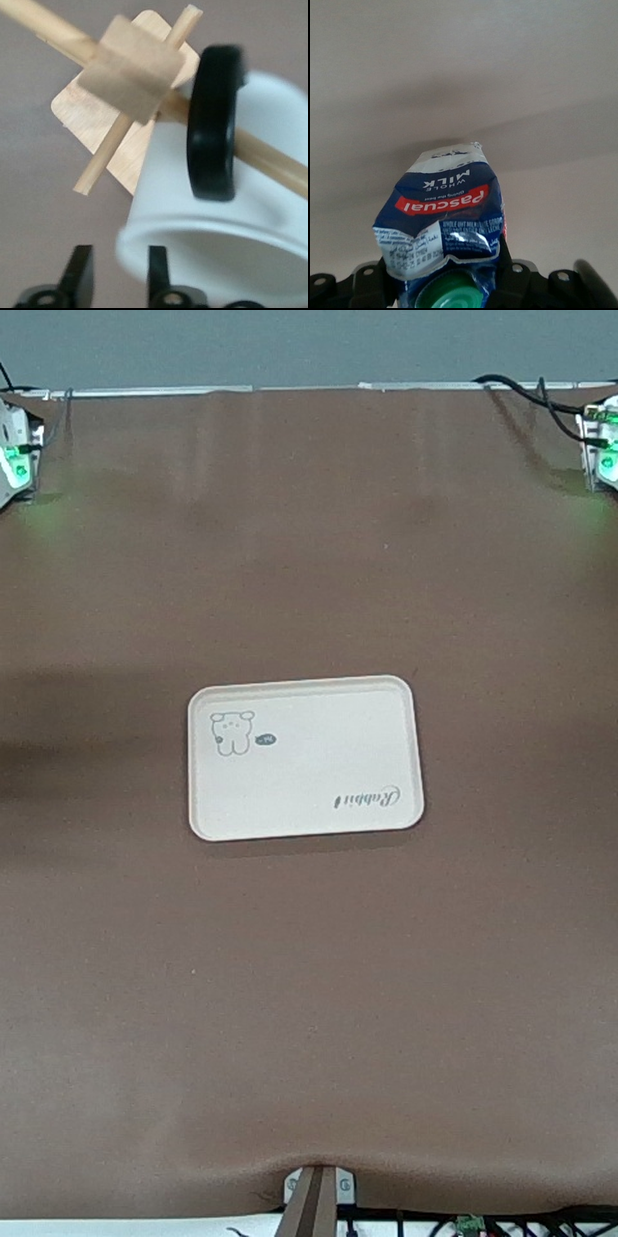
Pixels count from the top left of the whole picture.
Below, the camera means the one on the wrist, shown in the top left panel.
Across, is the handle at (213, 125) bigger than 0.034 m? no
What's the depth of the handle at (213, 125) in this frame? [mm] around 131 mm
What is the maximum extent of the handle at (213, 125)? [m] around 0.057 m
